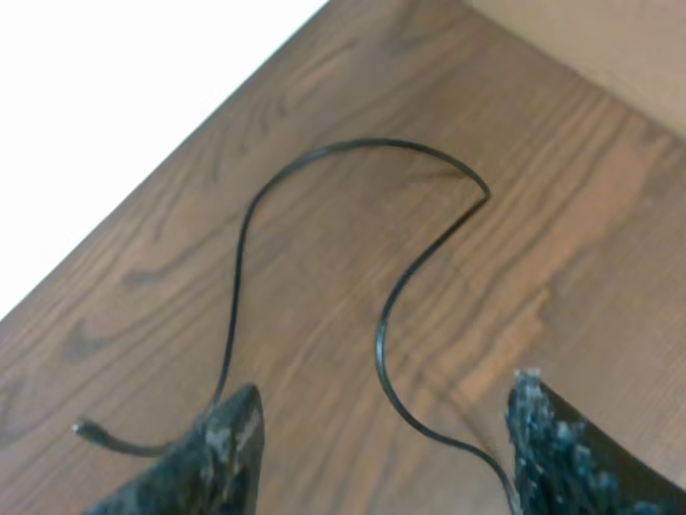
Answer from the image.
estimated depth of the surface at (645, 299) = 12.2 in.
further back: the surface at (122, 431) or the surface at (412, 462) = The surface at (122, 431).
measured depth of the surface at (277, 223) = 15.9 in.
